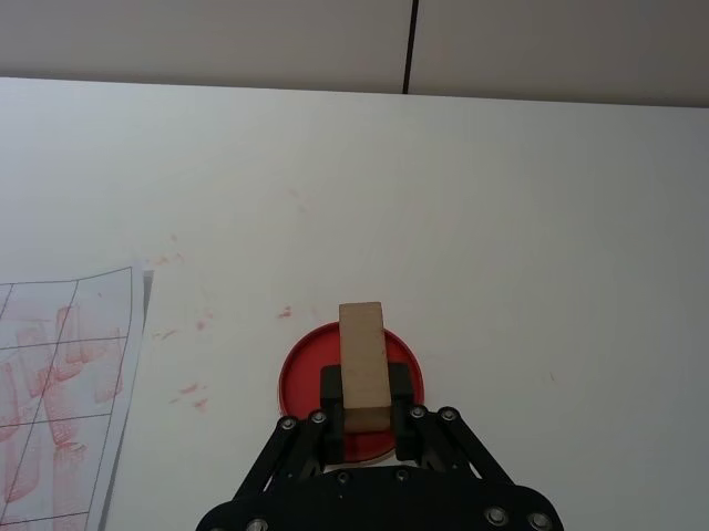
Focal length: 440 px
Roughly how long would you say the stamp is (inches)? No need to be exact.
2
